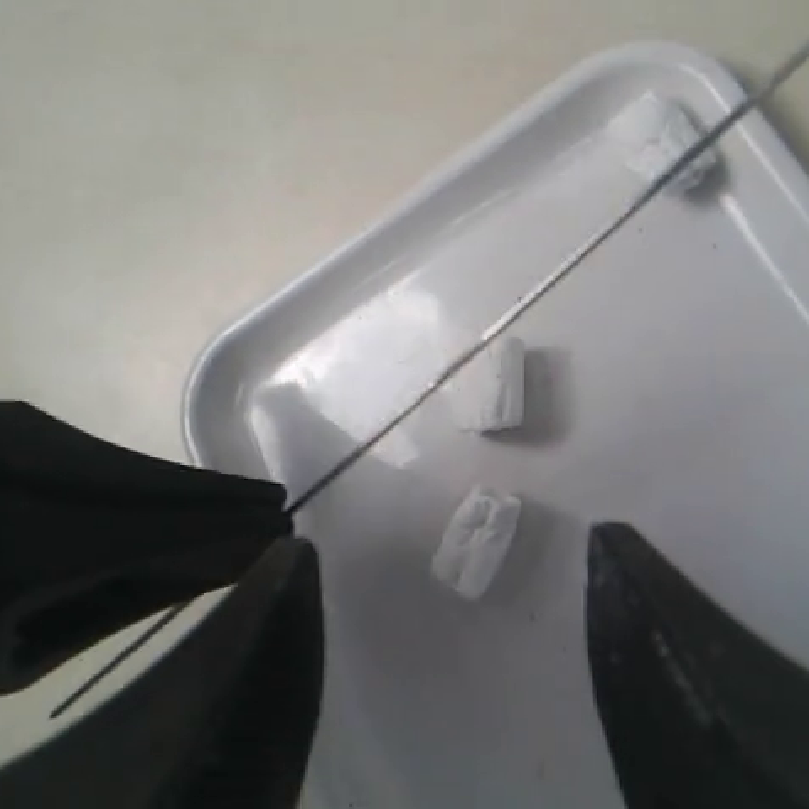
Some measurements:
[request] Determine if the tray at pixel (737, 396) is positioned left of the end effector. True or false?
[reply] False
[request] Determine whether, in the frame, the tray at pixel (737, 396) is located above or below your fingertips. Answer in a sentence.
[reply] The tray at pixel (737, 396) appears above the fingertips in the frame.
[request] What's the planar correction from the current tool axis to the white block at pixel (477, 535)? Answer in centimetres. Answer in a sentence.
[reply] To center the white block at pixel (477, 535) on the tool axis, the gripper moves 0.9 cm to the right and 5.4 cm down.
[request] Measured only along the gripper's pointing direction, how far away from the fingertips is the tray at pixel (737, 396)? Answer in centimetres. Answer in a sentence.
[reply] In the pointing direction, the distance still to close between the jaws and the tray at pixel (737, 396) is 9.8 cm.
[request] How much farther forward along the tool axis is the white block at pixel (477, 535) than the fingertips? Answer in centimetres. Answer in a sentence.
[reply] The approach-axis offset between the TCP and the white block at pixel (477, 535) is 10.6 cm.
